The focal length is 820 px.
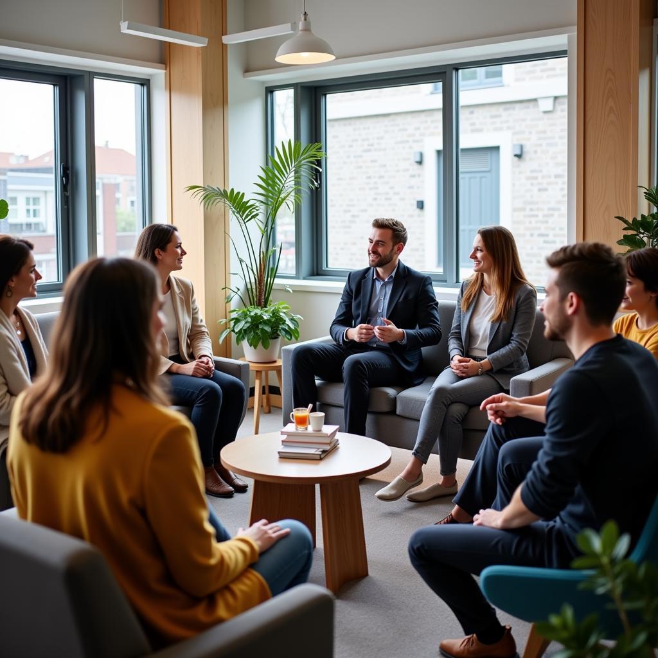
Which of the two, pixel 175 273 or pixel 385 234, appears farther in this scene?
pixel 175 273

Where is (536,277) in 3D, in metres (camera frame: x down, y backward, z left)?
(-0.32, -5.08, -1.29)

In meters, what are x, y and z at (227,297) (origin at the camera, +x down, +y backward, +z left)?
(-0.22, -5.70, 0.71)

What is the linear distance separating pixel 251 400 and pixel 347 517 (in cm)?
294

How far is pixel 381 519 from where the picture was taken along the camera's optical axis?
3.65 m

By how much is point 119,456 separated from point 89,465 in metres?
0.06

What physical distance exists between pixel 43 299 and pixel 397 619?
3.42 m

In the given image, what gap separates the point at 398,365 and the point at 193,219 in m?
2.00

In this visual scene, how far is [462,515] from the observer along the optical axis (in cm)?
320

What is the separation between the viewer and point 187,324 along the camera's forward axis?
4.31m

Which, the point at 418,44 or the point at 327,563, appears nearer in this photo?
the point at 327,563

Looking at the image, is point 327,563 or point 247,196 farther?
point 247,196

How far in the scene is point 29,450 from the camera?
1582 mm

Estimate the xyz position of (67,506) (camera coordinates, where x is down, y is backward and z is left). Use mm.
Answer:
(337, -1558, 497)

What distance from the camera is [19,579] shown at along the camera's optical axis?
4.64 ft

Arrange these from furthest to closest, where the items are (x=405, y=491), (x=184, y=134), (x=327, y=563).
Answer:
(x=184, y=134) > (x=405, y=491) > (x=327, y=563)

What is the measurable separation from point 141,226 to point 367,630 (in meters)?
3.87

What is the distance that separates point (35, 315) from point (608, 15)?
331 cm

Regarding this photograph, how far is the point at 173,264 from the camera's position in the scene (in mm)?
4156

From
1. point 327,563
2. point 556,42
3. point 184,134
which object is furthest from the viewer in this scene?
point 184,134

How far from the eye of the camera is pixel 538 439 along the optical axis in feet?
8.80

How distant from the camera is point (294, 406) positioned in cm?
439

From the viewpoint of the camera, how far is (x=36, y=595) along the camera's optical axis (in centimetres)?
139
